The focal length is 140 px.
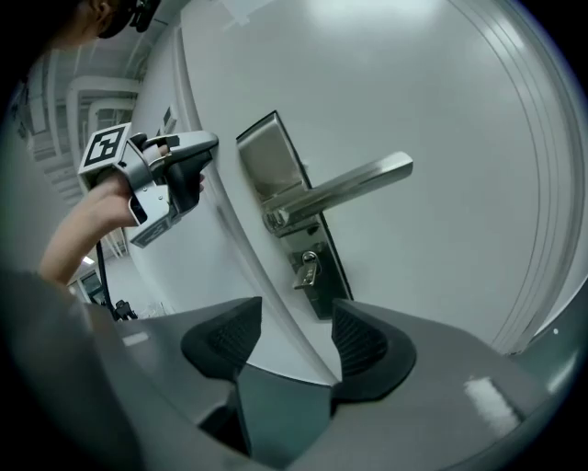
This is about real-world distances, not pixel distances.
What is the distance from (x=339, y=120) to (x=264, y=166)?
4.58 inches

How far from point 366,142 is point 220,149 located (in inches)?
8.73

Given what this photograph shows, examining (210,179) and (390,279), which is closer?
(390,279)

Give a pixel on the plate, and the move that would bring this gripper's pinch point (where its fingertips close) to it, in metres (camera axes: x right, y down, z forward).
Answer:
[276,166], offset (-0.022, -0.140, 0.072)

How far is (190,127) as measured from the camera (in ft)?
0.816

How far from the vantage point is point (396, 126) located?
120 mm

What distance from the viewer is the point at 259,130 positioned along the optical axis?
0.537ft

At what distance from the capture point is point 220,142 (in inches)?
7.51

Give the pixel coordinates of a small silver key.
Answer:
(308, 269)

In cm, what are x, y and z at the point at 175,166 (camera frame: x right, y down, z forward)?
(-17.9, -9.5, 15.4)

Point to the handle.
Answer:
(349, 185)

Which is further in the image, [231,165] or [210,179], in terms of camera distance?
[210,179]

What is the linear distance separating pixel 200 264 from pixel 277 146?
15.03 inches

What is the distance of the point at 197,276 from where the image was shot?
344 mm

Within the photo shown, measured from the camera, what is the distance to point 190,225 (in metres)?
0.355

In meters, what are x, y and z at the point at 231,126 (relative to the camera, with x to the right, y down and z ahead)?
(-0.104, -0.164, 0.176)

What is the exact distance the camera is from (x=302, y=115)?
0.147 meters

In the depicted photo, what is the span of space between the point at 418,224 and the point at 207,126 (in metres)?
0.362

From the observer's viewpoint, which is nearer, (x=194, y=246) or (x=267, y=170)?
(x=267, y=170)

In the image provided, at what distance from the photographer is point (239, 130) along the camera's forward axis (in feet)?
0.574
